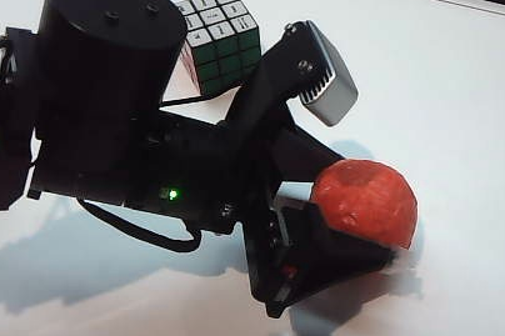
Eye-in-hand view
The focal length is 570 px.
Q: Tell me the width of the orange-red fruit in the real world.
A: 2.6 in.
